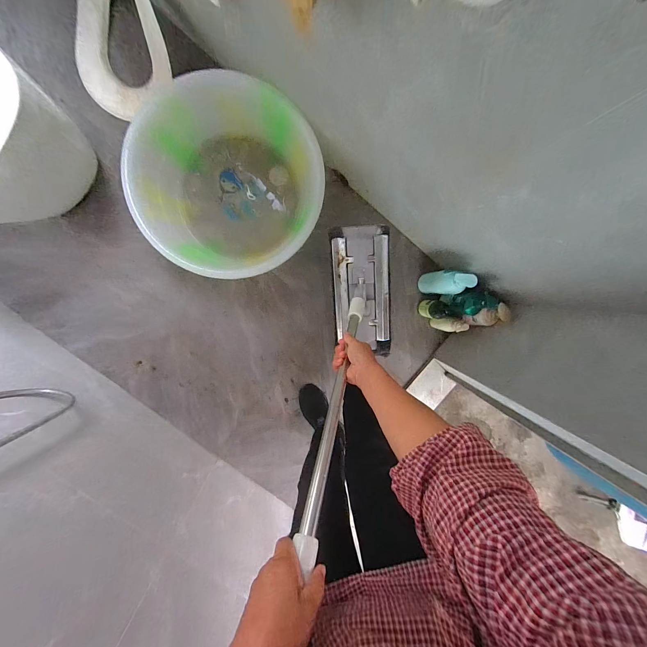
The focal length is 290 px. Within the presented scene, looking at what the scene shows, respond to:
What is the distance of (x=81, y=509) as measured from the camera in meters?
0.612

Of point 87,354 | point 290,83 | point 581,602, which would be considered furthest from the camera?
point 87,354

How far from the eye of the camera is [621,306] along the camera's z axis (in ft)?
1.652

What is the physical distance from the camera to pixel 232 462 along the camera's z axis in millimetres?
1056

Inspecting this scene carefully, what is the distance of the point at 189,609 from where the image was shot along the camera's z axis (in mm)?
592

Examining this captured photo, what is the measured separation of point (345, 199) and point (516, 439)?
1.144 m

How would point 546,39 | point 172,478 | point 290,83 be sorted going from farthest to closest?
1. point 172,478
2. point 290,83
3. point 546,39

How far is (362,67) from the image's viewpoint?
493mm

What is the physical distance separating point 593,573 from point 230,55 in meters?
1.076

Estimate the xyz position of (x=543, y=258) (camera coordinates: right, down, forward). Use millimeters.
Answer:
(451, -133, 587)

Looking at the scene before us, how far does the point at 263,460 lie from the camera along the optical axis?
1.063m

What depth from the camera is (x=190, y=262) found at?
82.7cm

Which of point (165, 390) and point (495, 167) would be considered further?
point (165, 390)

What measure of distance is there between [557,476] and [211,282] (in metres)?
1.508

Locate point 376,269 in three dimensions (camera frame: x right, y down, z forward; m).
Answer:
(0.141, -0.142, 0.764)

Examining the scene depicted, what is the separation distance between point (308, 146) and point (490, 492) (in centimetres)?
84.0

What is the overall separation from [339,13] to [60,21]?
0.905 meters

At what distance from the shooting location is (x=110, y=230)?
3.089ft

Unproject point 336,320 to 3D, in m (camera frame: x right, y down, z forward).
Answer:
(0.037, -0.010, 0.805)

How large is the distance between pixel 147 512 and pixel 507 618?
0.795 metres

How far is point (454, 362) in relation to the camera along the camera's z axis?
0.960 metres

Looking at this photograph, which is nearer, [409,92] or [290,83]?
[409,92]
